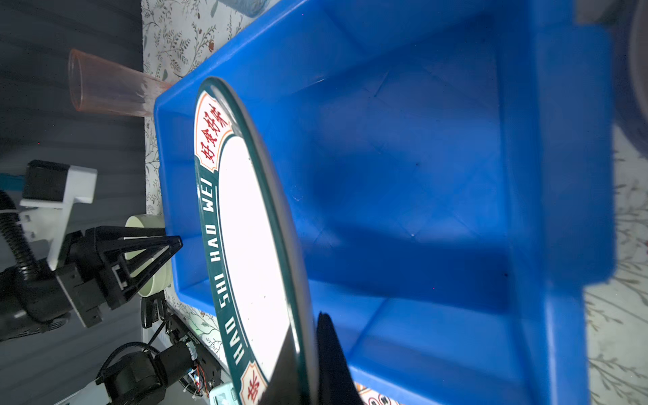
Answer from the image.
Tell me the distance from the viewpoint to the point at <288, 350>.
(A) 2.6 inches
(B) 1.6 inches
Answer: A
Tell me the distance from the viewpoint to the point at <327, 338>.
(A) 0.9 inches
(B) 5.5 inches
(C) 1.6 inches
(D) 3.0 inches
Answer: D
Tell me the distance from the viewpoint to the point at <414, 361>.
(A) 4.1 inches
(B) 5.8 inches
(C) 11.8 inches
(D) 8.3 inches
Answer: B
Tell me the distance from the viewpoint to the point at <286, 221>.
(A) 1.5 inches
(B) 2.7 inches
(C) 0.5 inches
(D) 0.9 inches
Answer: B
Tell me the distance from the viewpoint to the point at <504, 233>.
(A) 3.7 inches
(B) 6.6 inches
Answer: B
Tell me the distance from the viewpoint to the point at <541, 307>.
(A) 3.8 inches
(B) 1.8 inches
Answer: A
